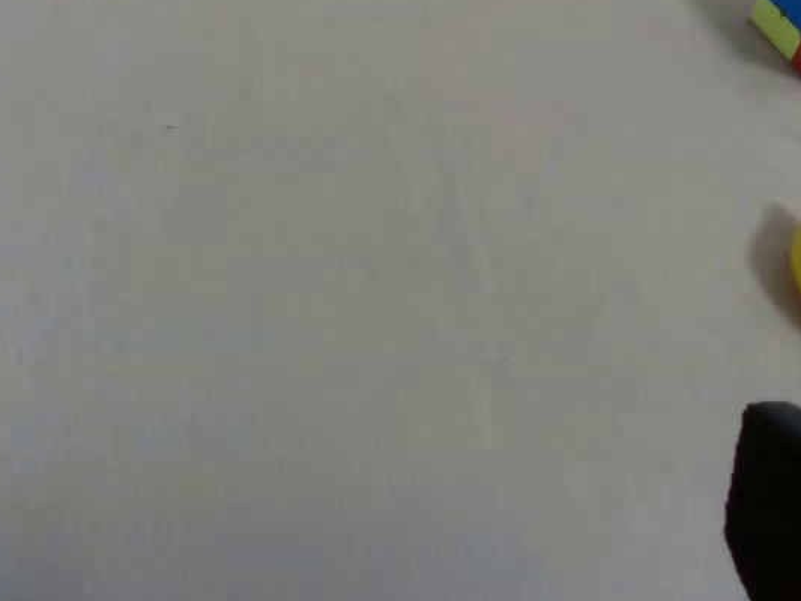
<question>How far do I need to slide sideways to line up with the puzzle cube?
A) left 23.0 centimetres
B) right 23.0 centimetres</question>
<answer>B) right 23.0 centimetres</answer>
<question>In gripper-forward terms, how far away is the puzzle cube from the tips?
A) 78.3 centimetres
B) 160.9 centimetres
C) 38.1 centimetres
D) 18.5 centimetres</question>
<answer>C) 38.1 centimetres</answer>
